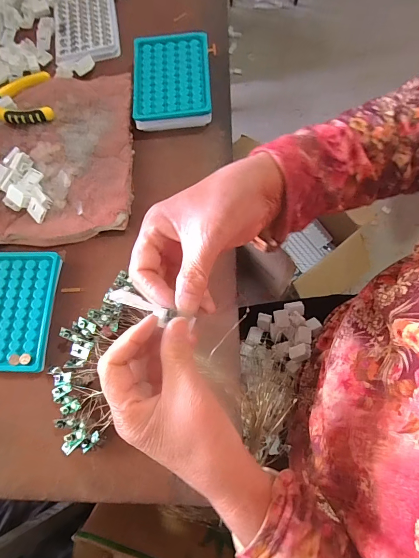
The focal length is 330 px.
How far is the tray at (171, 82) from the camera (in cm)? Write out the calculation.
Opposite edges: (172, 34), (172, 129)
Real span ≈ 12.4 cm
Apparent span = 129 - 34 = 95 px
Distance = focal length · real span / apparent span = 330 · 12.4 / 95 = 43.1 cm
